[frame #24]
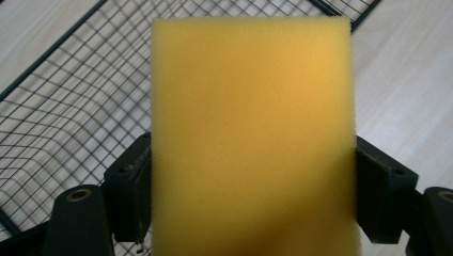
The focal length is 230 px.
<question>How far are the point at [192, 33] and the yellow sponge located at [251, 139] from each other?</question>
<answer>3.5 cm</answer>
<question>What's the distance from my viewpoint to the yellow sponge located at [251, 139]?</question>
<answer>6.8 cm</answer>
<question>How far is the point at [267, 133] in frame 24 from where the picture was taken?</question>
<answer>6.8 cm</answer>
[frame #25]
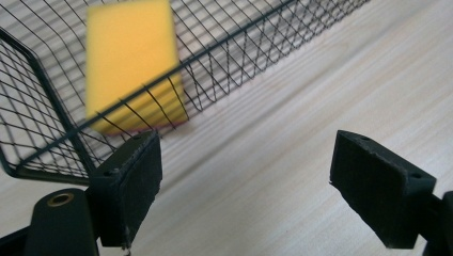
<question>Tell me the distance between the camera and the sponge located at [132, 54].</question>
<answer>17.6 cm</answer>
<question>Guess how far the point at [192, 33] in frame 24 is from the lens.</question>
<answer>6.6 cm</answer>
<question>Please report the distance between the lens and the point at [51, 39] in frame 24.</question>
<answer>24.0 cm</answer>
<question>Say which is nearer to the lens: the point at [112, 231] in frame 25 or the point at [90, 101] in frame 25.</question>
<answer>the point at [112, 231] in frame 25</answer>
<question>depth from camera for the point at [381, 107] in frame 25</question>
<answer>19.7 cm</answer>
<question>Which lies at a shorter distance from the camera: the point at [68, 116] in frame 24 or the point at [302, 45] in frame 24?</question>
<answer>the point at [302, 45] in frame 24</answer>
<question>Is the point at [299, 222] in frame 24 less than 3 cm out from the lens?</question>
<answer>no</answer>
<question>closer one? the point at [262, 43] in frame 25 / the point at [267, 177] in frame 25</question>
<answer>the point at [267, 177] in frame 25</answer>
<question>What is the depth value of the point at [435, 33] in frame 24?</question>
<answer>22.9 cm</answer>
